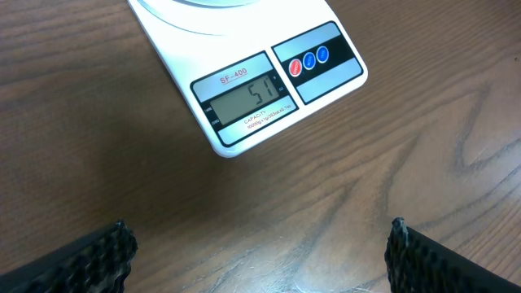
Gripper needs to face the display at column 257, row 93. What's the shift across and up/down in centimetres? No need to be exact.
left 0 centimetres / up 2 centimetres
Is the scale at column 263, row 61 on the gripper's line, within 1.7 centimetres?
no
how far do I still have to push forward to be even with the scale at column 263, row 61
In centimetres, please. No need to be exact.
15 centimetres
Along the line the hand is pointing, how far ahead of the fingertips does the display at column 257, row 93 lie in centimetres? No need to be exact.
13 centimetres
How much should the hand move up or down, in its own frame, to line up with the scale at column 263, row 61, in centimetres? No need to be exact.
up 4 centimetres
